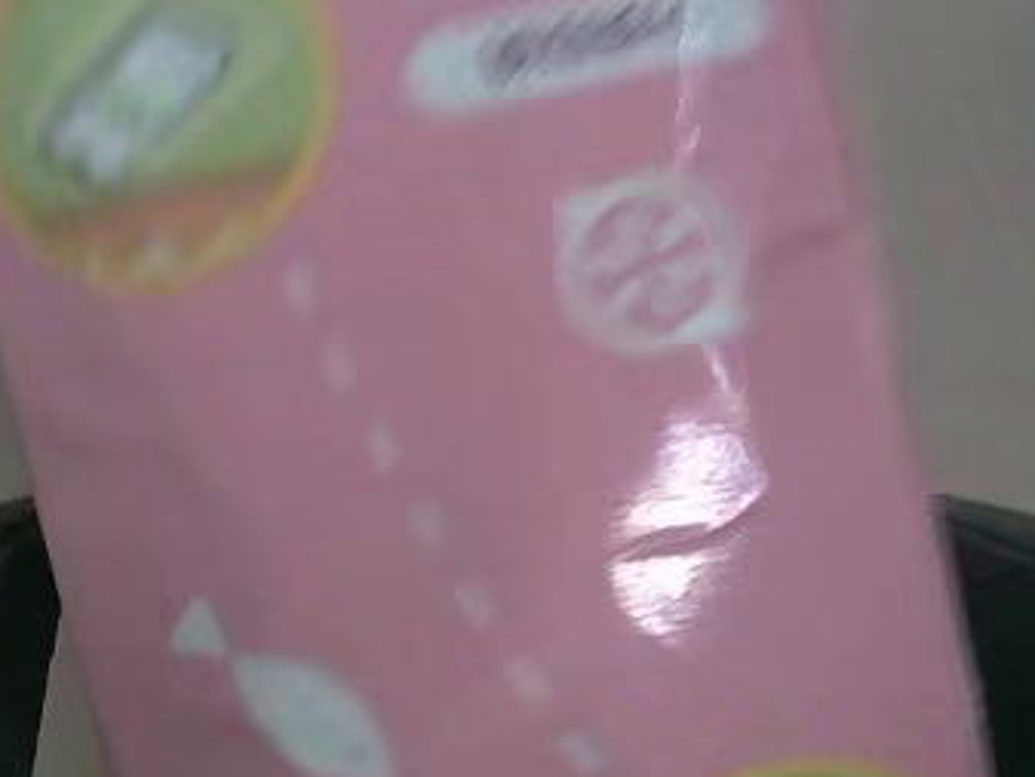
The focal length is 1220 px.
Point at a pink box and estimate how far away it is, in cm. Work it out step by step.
Position in the image: (422, 225)
Endpoints: (51, 532), (884, 341)
Size in pixels = √((884 - 51)² + (532 - 341)²) = 855 px
Actual size ≈ 5.0 cm
Depth = focal length × actual size / size in pixels = 1220 × 5.0 / 855 = 7.1 cm
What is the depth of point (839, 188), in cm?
7.2
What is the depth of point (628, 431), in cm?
6.9
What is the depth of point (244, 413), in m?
0.071
